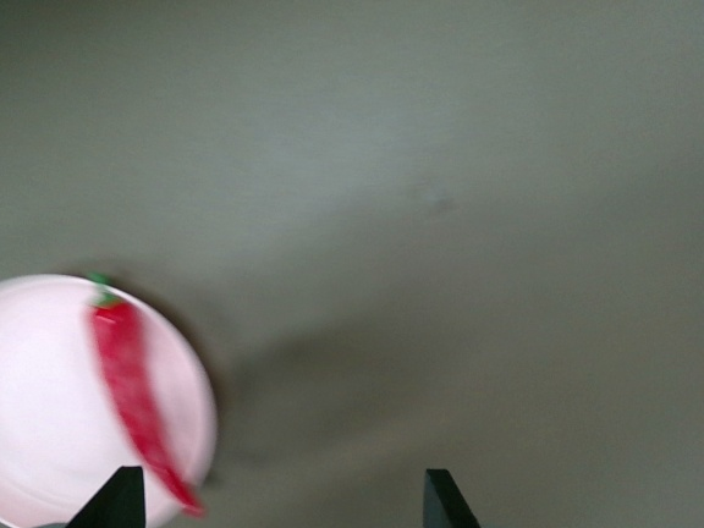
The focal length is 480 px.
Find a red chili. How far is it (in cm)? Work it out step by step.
Position in the image: (115, 320)
Opposite edges: (104, 294), (167, 488)
Size in the image = √((167 - 104)² + (488 - 294)²) = 204 px
Actual size ≈ 14.5 cm
Distance = focal length × actual size / size in the image = 480 × 14.5 / 204 = 34.1 cm
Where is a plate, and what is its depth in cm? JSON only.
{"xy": [26, 436], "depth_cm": 35.5}
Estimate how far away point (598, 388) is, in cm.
35.6
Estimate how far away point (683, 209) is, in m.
0.333
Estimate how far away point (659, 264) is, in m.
0.340
